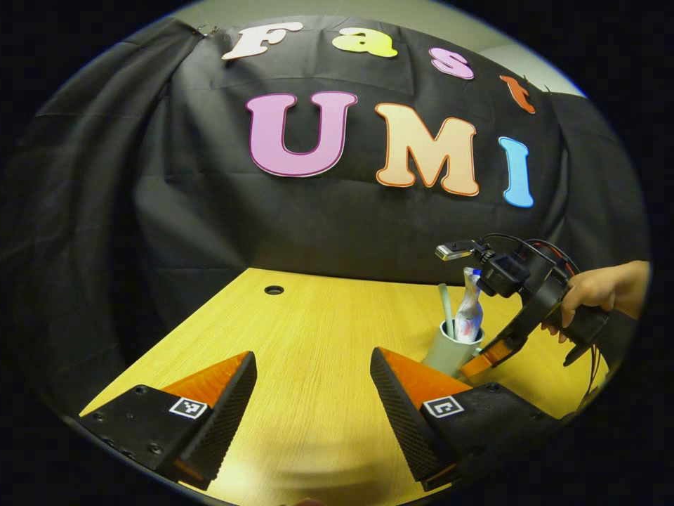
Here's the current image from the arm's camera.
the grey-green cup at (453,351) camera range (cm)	28
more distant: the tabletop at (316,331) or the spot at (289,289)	spot at (289,289)
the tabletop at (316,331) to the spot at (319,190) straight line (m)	0.41
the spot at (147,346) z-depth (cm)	61
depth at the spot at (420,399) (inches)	3
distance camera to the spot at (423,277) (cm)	70
